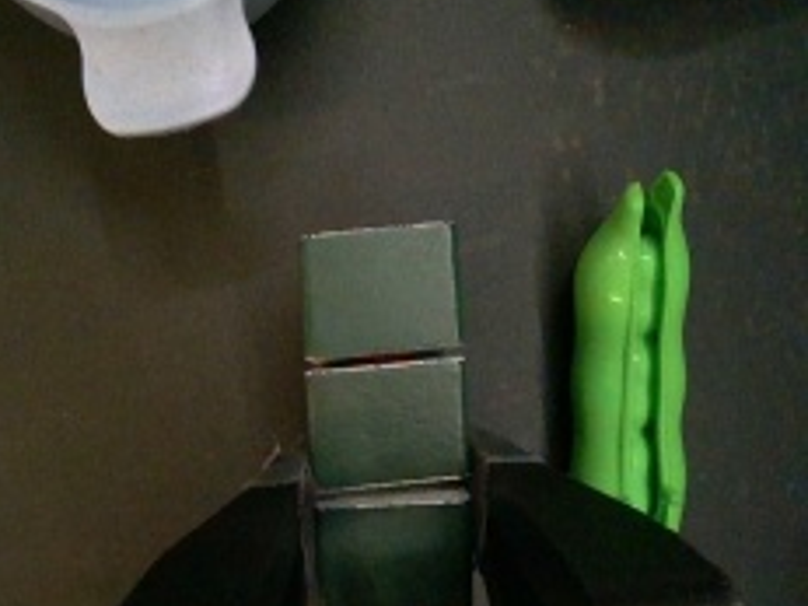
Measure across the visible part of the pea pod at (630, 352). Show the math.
True size ≈ 3.1 cm
Opposite edges: (575, 352), (683, 352)
Size in pixels = 683 − 575 = 108 px
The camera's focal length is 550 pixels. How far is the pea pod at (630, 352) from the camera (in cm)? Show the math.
Distance = focal length × true size / size in pixels = 550 × 3.1 / 108 = 15.8 cm
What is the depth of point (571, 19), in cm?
18.0
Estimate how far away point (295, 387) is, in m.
0.181
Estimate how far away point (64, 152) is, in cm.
17.6
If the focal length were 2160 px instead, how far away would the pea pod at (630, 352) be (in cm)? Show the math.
Distance = focal length × true size / size in pixels = 2160 × 3.1 / 108 = 62.0 cm
